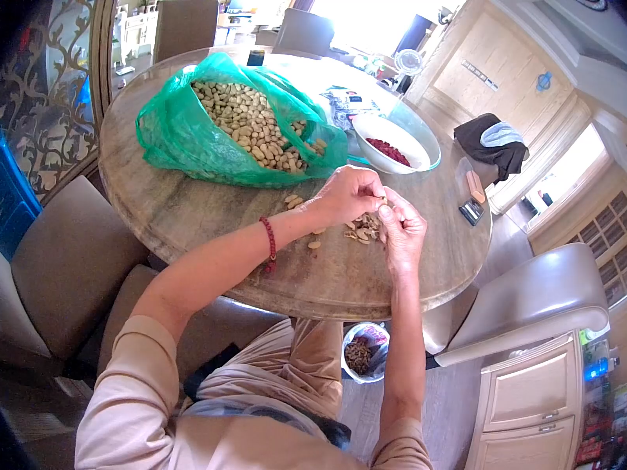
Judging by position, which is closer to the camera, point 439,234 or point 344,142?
point 344,142

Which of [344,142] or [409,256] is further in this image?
[344,142]

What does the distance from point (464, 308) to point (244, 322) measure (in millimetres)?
816

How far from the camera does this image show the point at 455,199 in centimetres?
64.0

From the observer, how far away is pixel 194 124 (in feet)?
1.039

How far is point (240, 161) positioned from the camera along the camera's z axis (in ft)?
1.117

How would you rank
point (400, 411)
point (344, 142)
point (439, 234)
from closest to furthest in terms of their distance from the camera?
point (400, 411) → point (344, 142) → point (439, 234)

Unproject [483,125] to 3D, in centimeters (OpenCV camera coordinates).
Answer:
(99.7, -66.5, 105.9)

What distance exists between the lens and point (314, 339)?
497 mm

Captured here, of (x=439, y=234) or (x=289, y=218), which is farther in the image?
(x=439, y=234)

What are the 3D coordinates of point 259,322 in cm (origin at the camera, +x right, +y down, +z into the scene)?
(-14.2, 22.4, 58.3)

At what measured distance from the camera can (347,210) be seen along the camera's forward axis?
29.3cm

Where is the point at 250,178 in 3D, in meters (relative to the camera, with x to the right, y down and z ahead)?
(-0.100, -0.090, 0.367)

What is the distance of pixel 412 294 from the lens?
330 millimetres

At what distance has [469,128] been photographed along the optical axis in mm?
1153

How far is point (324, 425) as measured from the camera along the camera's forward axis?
37.7 cm

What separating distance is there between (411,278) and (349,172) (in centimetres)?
17.6

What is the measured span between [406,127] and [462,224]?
1.393 ft

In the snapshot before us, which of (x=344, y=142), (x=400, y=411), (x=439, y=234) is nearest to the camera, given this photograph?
(x=400, y=411)

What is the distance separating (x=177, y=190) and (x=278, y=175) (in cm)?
17.5

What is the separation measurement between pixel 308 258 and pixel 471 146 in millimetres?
1315

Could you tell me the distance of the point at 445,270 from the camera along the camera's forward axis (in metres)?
0.448

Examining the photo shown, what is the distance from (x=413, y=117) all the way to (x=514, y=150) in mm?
626
